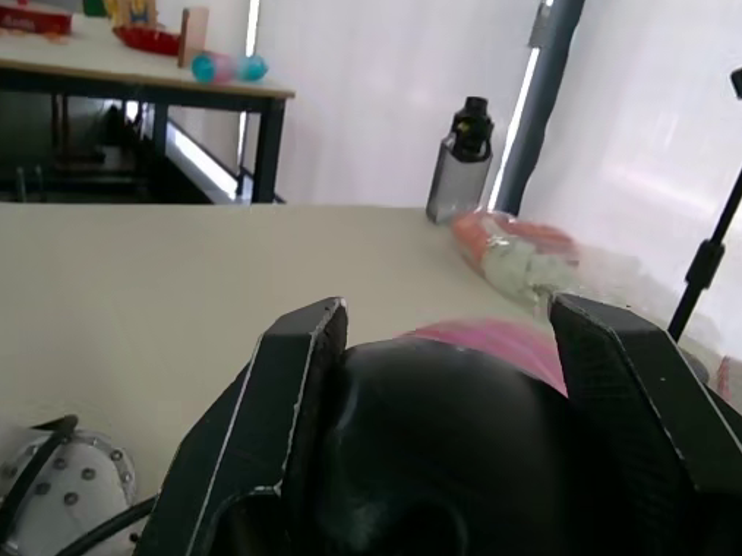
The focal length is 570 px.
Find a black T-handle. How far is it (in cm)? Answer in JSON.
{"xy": [428, 474], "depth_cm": 6.3}
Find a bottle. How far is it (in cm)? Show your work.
Pixel: (460, 160)
Endpoints: (449, 219), (479, 97)
Span in pixels = sqrt((479 - 449)**2 + (219 - 97)**2) = 126 px
Real span ~ 20.5 cm
Depth = focal length * real span / span in pixels = 570 * 20.5 / 126 = 92.7 cm
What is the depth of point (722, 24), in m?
0.82
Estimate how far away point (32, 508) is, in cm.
23.8
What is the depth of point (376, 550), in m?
0.06
